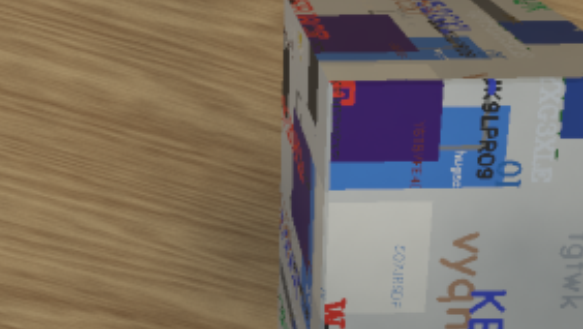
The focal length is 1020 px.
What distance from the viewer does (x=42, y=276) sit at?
298 mm

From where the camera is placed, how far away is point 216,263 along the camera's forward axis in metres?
0.303

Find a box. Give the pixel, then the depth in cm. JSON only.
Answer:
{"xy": [447, 212], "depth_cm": 21.5}

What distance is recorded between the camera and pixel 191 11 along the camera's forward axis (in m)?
0.273

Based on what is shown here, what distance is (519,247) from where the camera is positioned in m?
0.220

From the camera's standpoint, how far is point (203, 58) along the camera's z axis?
278 mm

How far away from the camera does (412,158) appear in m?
0.209

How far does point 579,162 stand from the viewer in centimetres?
21.4
